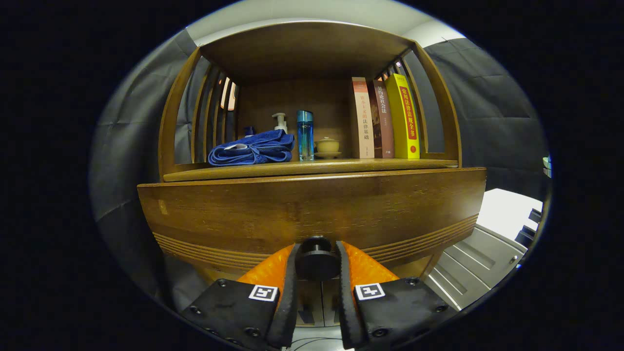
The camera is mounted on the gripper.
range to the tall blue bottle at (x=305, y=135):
50.4 centimetres
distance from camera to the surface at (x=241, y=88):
50.0 centimetres
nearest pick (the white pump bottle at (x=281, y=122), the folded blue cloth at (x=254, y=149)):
the folded blue cloth
